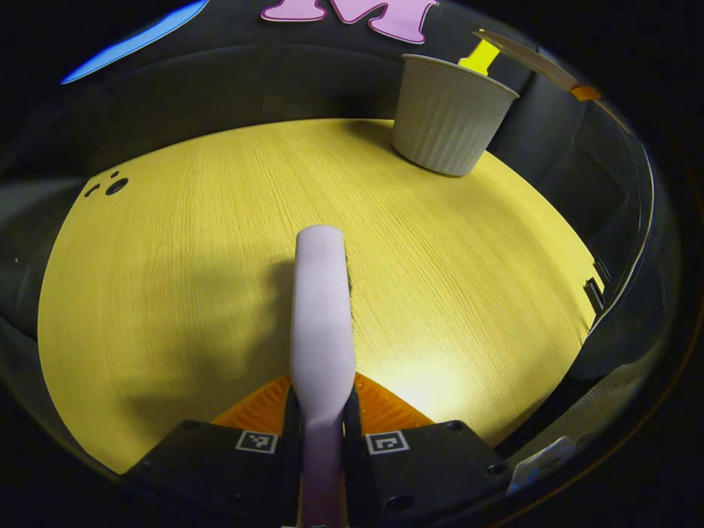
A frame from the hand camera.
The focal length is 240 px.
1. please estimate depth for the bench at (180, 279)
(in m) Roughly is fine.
0.19 metres.
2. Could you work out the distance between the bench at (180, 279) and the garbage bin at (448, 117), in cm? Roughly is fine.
44 centimetres.
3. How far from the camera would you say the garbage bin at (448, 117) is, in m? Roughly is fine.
0.28 metres.
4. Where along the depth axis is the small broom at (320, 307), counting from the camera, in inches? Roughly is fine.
5 inches.
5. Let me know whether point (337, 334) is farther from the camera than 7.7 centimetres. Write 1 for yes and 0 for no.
1
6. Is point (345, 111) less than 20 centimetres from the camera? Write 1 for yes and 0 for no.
0
